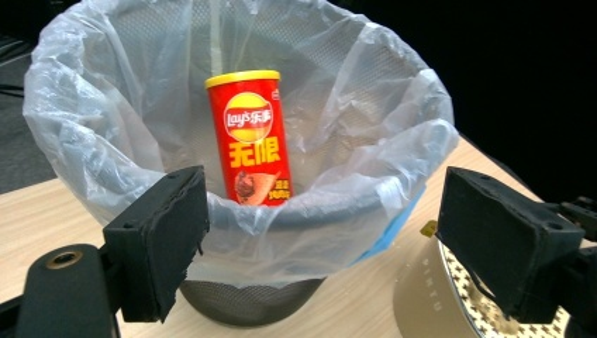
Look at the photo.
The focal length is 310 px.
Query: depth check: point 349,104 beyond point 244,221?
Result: Yes.
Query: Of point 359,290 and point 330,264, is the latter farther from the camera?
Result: No.
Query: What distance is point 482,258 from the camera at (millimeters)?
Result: 82 millimetres.
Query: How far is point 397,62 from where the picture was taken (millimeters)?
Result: 220 millimetres.
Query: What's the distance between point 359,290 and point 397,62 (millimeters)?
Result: 282 millimetres.
